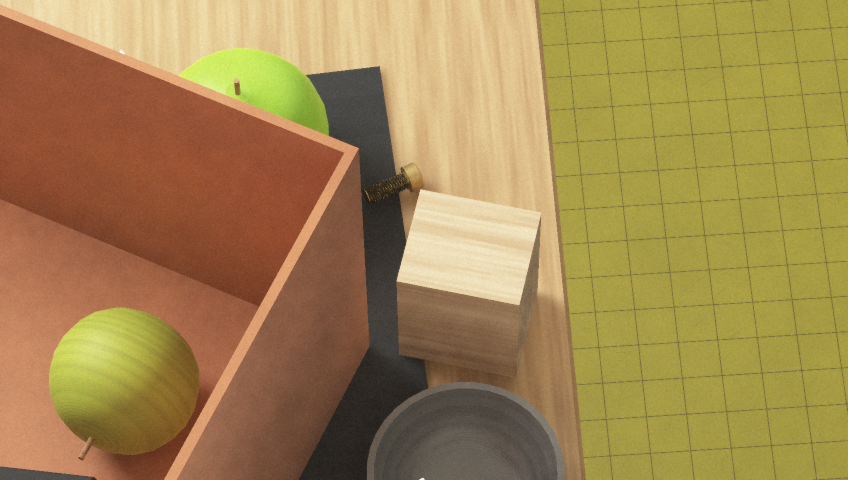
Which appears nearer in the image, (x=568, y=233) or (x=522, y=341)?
(x=522, y=341)

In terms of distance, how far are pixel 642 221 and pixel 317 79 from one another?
991 mm

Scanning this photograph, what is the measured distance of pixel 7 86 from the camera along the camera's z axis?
1.316 meters

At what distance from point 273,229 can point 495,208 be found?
9.4 cm

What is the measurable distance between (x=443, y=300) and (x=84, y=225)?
17.6 centimetres

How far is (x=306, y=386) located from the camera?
130.2cm

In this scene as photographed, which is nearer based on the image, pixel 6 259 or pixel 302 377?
pixel 302 377

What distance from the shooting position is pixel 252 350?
3.933ft

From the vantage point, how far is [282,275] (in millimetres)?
1207

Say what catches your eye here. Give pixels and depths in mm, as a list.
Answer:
- block [468,283]: 1320 mm

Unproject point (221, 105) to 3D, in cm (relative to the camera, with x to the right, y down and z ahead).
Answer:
(-7.9, -5.2, 124.5)

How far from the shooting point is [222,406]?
1.189m

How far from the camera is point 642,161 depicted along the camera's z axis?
2438 mm

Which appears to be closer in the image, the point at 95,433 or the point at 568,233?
the point at 95,433

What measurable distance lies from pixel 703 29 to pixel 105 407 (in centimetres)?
125.8

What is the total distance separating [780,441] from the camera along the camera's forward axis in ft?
7.628

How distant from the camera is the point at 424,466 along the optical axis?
4.430ft

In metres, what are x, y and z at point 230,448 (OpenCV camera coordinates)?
(-0.074, 0.080, 1.224)
